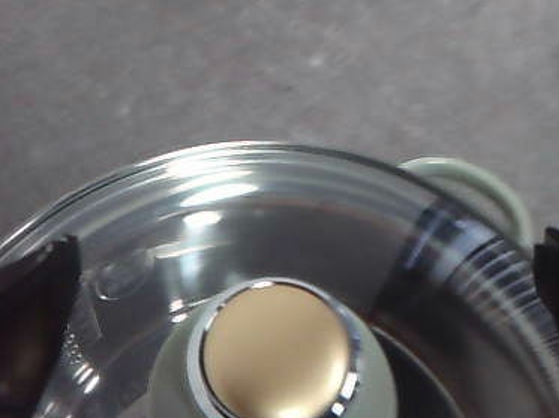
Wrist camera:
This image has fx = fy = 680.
**Question:** In the image from the wrist camera, what shift lines the gripper up on the knob @ (x=278, y=363) in inches? Don't guess: give None if it isn't shown.
**Answer:** 0.3 inches left, 2.0 inches down

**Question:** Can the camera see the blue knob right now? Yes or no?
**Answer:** no

